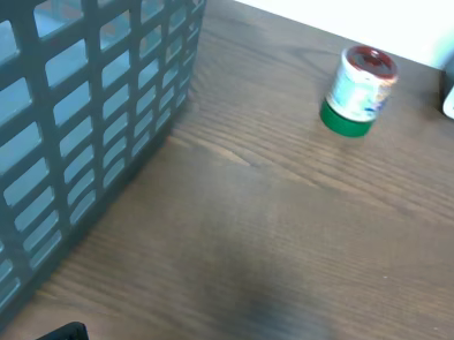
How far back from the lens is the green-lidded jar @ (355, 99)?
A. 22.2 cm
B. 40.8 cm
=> B
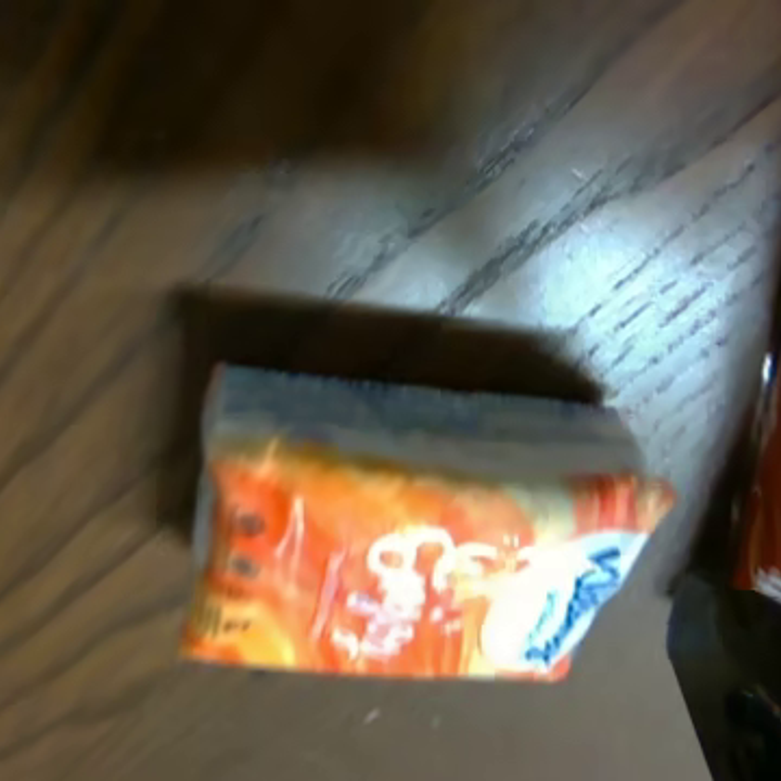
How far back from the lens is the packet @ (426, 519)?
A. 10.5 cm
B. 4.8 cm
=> A
